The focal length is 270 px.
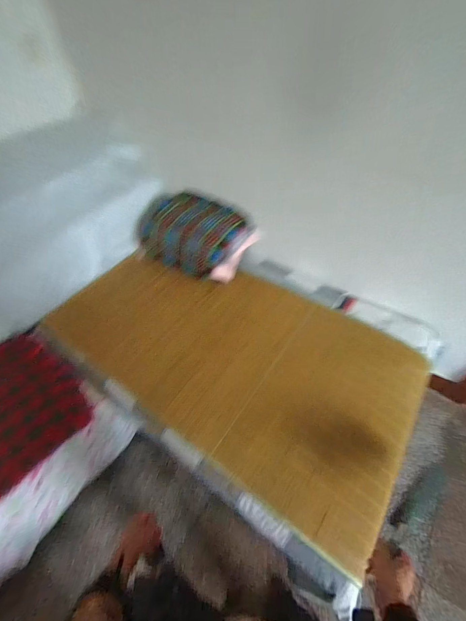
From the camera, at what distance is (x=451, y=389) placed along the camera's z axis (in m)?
1.247

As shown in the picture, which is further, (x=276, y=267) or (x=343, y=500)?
(x=276, y=267)

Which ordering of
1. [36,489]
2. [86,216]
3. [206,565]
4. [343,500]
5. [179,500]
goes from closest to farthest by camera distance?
[343,500], [36,489], [206,565], [179,500], [86,216]

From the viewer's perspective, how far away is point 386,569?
47.9 centimetres

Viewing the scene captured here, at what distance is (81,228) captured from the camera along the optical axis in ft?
4.341

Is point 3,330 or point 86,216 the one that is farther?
point 86,216

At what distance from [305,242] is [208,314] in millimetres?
615

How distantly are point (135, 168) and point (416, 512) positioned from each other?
2.022 metres

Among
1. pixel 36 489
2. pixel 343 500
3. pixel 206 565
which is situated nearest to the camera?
pixel 343 500

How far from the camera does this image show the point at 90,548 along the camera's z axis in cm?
108.2

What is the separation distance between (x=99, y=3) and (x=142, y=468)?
1920 mm

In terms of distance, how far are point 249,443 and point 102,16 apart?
1727mm

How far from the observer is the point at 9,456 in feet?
2.924

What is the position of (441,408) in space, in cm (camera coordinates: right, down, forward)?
(99.3, 46.8, 127.2)

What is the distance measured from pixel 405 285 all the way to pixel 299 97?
3.372 ft

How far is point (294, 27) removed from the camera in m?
1.163

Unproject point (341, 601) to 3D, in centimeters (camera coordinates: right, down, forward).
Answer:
(27.0, 72.4, 66.6)

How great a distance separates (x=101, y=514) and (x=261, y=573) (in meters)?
0.674

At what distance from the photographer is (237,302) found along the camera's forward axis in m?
1.259

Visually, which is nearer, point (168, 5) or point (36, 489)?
point (36, 489)

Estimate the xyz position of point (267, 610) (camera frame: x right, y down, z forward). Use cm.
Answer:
(11.8, 103.5, 92.3)

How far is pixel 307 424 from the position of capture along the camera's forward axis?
862mm

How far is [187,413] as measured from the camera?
3.097ft
